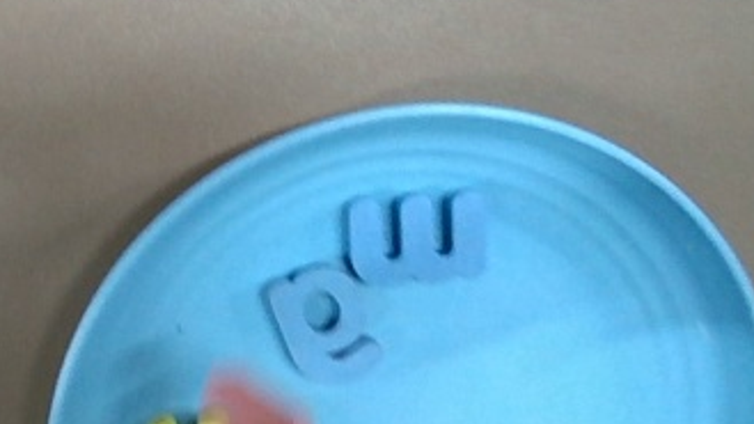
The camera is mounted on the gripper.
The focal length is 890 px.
> How wide do my fingers need to spread to hold the small blue toy letter at 317,305?
Approx. 2 cm
> Whats the length of the small blue toy letter at 317,305
Approx. 3 cm
